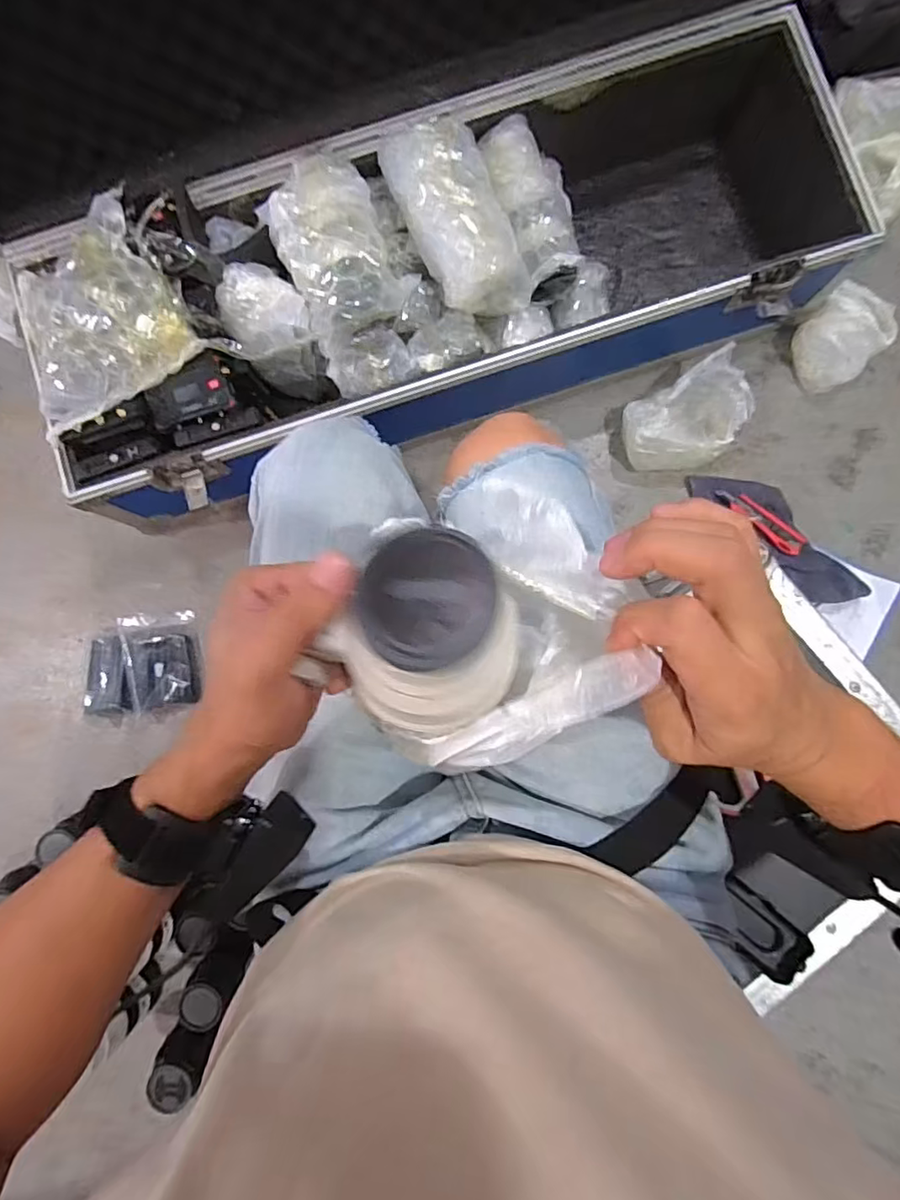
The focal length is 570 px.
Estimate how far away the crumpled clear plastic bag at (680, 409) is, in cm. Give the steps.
Opposite edges: (626, 460), (749, 384)
Real size: about 22.6 cm
Size in pixels = sqrt((749 - 626)^2 + (460 - 384)^2) = 145 px
Distance = focal length * real size / size in pixels = 570 * 22.6 / 145 = 88.8 cm
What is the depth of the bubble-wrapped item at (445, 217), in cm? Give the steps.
Opposite edges: (416, 123), (498, 316)
Real size: about 28.2 cm
Size in pixels = sqrt((498 - 416)^2 + (316 - 123)^2) = 210 px
Distance = focal length * real size / size in pixels = 570 * 28.2 / 210 = 76.5 cm
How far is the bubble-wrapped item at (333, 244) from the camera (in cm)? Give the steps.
Opposite edges: (305, 157), (360, 330)
Real size: about 23.6 cm
Size in pixels = sqrt((360 - 305)^2 + (330 - 157)^2) = 182 px
Distance = focal length * real size / size in pixels = 570 * 23.6 / 182 = 73.9 cm
